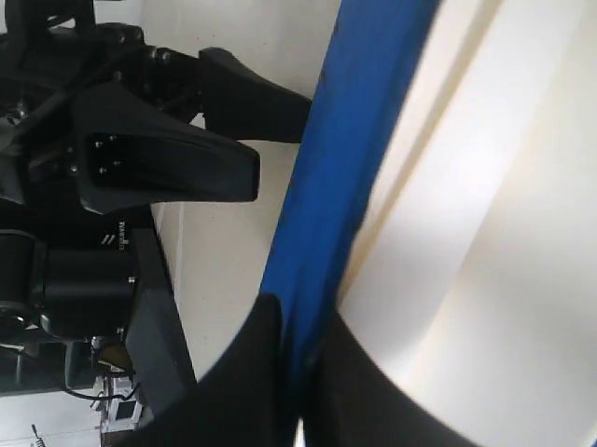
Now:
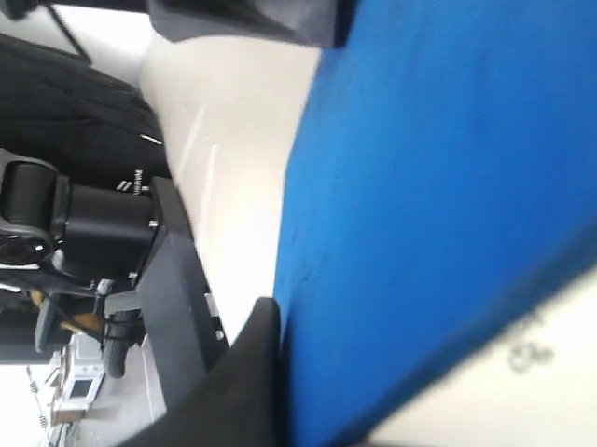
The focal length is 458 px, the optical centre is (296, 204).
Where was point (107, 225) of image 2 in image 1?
[87, 286]
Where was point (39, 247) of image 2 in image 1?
[20, 318]
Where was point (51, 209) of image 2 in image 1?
[29, 278]
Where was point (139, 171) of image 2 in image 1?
[122, 223]
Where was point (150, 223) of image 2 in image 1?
[129, 280]
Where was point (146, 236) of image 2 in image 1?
[127, 291]
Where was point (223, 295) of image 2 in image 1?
[195, 354]
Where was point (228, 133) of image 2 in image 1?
hidden
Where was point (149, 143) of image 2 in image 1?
hidden
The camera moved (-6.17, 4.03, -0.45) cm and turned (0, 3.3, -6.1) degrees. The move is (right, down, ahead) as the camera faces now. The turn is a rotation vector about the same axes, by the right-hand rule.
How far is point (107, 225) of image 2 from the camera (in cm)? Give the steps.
In image 1: (87, 286)
Lens distortion: small
With the camera's turn undone = (87, 286) rotated by (0, -3.3, 6.1) degrees = (46, 264)
Disparity in x = 46 − 107 = -61 px
Pixels from centre = 46 − 296 = -250 px
Depth = (focal length × move right − pixels from centre × move ahead) ÷ disparity = (458 × (-6.17) − (-250) × (-0.45)) ÷ (-61) = (-2825.86 − 112.5) ÷ (-61) = -2938.36 ÷ (-61) = 48.2 cm
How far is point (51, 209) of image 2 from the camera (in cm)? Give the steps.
In image 1: (29, 278)
Lens distortion: small
With the camera's turn undone = (29, 278) rotated by (0, -3.3, 6.1) degrees = (-14, 249)
Disparity in x = -14 − 51 = -65 px
Pixels from centre = -14 − 296 = -310 px
Depth = (focal length × move right − pixels from centre × move ahead) ÷ disparity = (458 × (-6.17) − (-310) × (-0.45)) ÷ (-65) = (-2825.86 − 139.5) ÷ (-65) = -2965.36 ÷ (-65) = 45.6 cm
